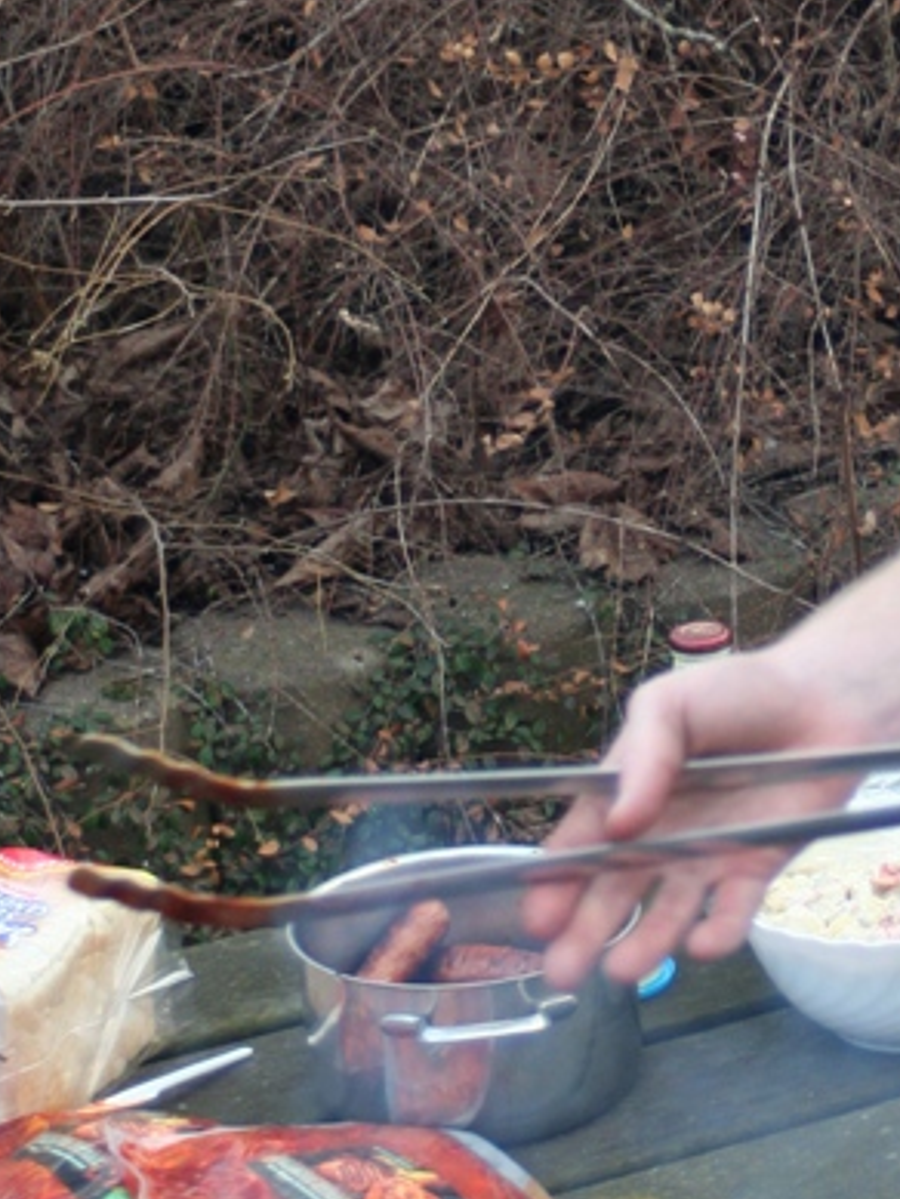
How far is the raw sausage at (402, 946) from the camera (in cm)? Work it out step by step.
Edges: (439, 900), (376, 981)
Actual size ≈ 9.6 cm
Size in pixels = √((439 - 376)² + (981 - 900)²) = 103 px
Focal length ≈ 2940 px
Depth = focal length × actual size / size in pixels = 2940 × 9.6 / 103 = 274.0 cm
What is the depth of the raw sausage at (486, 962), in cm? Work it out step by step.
Edges: (435, 963), (540, 959)
Actual size ≈ 9.9 cm
Size in pixels = √((540 - 435)² + (963 - 959)²) = 105 px
Depth = focal length × actual size / size in pixels = 2940 × 9.9 / 105 = 277.2 cm
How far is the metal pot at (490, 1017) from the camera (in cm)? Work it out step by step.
Edges: (306, 1006), (639, 1006)
Actual size ≈ 31.4 cm
Size in pixels = 639 - 306 = 333 px
Depth = focal length × actual size / size in pixels = 2940 × 31.4 / 333 = 277.2 cm
